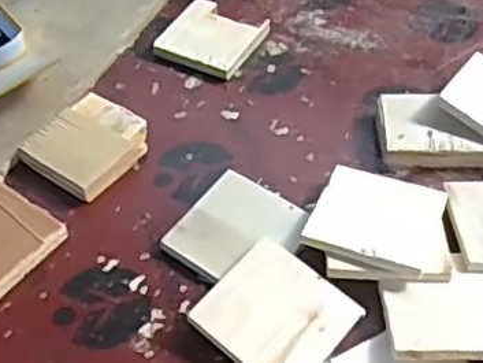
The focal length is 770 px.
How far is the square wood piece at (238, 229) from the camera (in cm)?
59.9
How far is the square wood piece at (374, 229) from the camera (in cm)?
59.4
